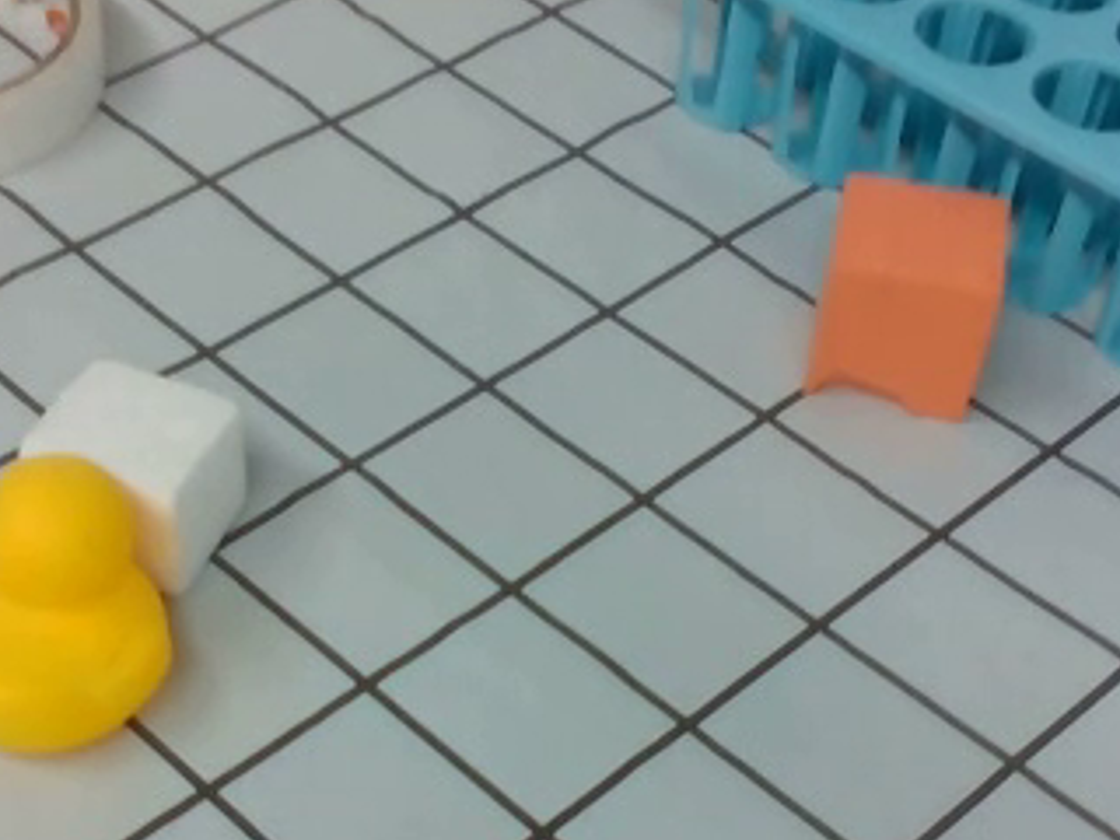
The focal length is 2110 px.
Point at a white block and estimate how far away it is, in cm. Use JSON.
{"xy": [138, 456], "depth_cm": 41.2}
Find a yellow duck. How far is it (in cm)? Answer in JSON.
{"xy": [43, 617], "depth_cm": 38.7}
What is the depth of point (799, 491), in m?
0.452
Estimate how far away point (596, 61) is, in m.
0.576
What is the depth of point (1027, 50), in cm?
49.6
